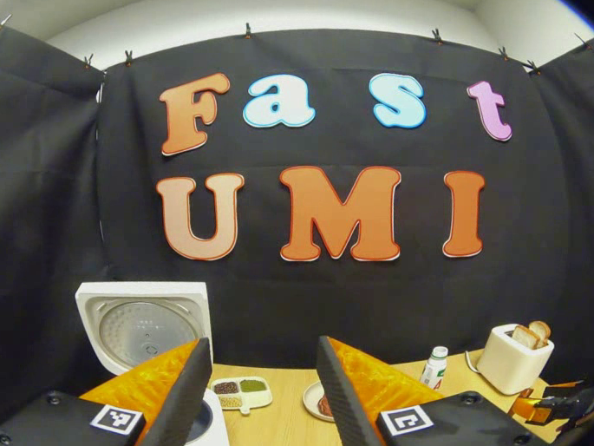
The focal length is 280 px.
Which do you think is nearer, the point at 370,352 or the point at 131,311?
the point at 131,311

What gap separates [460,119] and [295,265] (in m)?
0.77

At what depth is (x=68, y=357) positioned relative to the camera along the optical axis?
2.019 ft

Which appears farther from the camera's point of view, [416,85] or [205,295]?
[416,85]

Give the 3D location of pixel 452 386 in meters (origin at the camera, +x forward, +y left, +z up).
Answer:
(0.575, -0.471, -0.520)

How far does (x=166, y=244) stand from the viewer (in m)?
0.92

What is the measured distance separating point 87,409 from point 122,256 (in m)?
1.10

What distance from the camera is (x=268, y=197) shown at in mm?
843

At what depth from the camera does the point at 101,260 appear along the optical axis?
90.9 centimetres

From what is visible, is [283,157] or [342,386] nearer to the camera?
[342,386]

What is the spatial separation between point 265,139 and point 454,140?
61.3 centimetres

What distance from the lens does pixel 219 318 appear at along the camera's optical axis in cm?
87.7

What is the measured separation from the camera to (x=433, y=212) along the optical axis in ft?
2.49

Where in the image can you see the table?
(271, 443)

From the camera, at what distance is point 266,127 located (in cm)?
84.6

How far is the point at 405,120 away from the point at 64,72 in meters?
1.33

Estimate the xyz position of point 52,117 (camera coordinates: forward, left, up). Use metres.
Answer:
(0.659, 0.889, 0.468)

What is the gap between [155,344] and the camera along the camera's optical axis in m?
0.43
